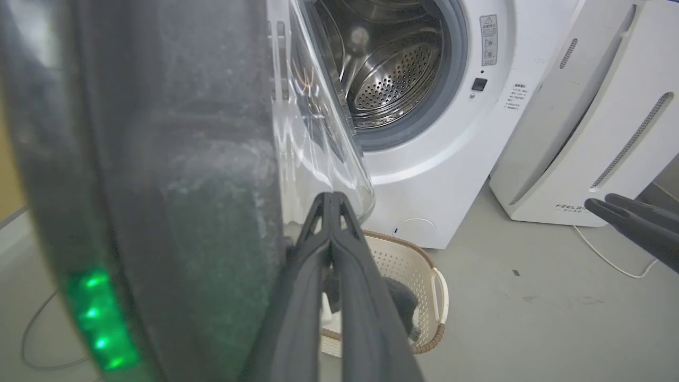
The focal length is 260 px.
How far is the white FEELBIRD appliance at (599, 116) from me, looking through this camera, in centimetres? Reply in plain English. -> The camera is separated from the white FEELBIRD appliance at (599, 116) by 62.6 cm.
Quick one: depth of the spot at (588, 34), in centimetres? Reply in plain English. -> The distance from the camera to the spot at (588, 34) is 61.8 cm.
Compute the depth of the spot at (377, 96) in camera coordinates. (Unit: centimetres) Reply in plain English. -> The spot at (377, 96) has a depth from the camera of 85.6 cm.
Which is at a greater distance from the camera, the spot at (585, 15) or the spot at (443, 131)? Reply in plain English. -> Between the spot at (585, 15) and the spot at (443, 131), the more distant from the lens is the spot at (585, 15).
In this picture, how far from the camera is the spot at (554, 243), in centimetres? Reply in plain English. -> The estimated depth of the spot at (554, 243) from the camera is 83.8 cm.
Camera distance of the spot at (338, 28), in centimetres? Reply in plain English. -> The spot at (338, 28) sits 74.5 cm from the camera.
Camera distance of the spot at (619, 101), in centimetres? Reply in plain English. -> In this image, the depth of the spot at (619, 101) is roughly 59.6 cm.
